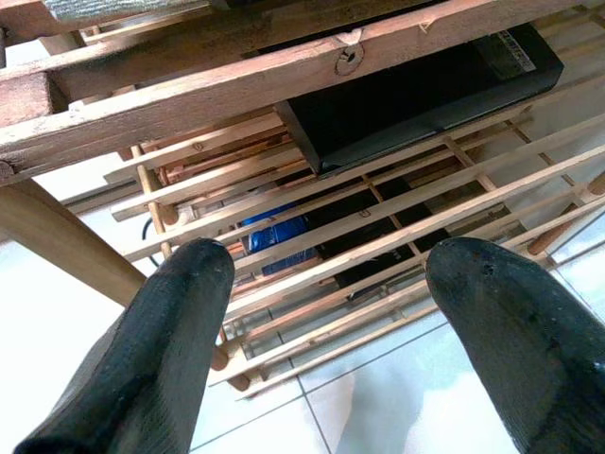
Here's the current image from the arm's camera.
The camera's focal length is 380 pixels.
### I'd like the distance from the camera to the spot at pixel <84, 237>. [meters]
0.179

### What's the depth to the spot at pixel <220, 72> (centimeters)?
12.0

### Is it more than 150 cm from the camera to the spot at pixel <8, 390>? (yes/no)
No

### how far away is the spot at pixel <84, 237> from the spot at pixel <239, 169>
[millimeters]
178

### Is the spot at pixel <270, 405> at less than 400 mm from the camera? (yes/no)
No

